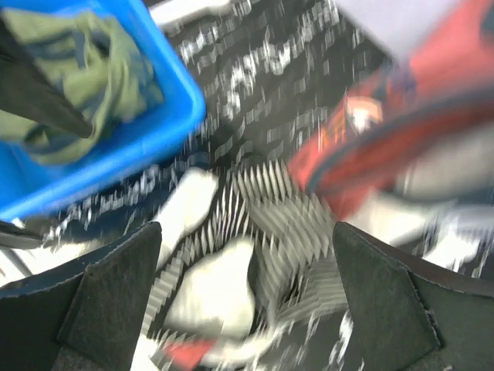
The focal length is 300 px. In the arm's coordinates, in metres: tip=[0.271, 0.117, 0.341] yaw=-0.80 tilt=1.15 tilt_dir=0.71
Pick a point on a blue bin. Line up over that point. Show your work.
Blue bin: at (21, 181)
Spot straight below the gripper: (225, 255)
Offset right in the image: about -0.300 m
Offset up in the image: about 0.112 m
Image right, in the arm's axes = (cos(yaw), sin(yaw)) = (cos(-0.80), sin(-0.80)) = (0.697, -0.717)
Image up, in the arm's axes = (-sin(yaw), cos(yaw)) = (0.717, 0.697)
Move = offset right * image right + offset up * image up = -0.300 * (0.697, -0.717) + 0.112 * (0.717, 0.697) = (-0.129, 0.293) m
Target = tip + move = (0.271, 0.117) + (-0.129, 0.293) = (0.142, 0.410) m
Distance to move = sqrt((-0.129)^2 + 0.293^2) = 0.320 m
Lined up before moving (within 0.02 m)? 0.320 >= 0.02, so no
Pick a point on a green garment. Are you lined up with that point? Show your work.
Green garment: at (85, 53)
Spot straight below the gripper: (225, 255)
Offset right in the image: about -0.211 m
Offset up in the image: about 0.293 m
Image right, in the arm's axes = (cos(yaw), sin(yaw)) = (cos(-0.80), sin(-0.80)) = (0.697, -0.717)
Image up, in the arm's axes = (-sin(yaw), cos(yaw)) = (0.717, 0.697)
Move = offset right * image right + offset up * image up = -0.211 * (0.697, -0.717) + 0.293 * (0.717, 0.697) = (0.063, 0.356) m
Target = tip + move = (0.271, 0.117) + (0.063, 0.356) = (0.334, 0.473) m
Distance to move = sqrt(0.063^2 + 0.356^2) = 0.362 m
Lined up (within 0.02 m)? 0.362 >= 0.02, so no
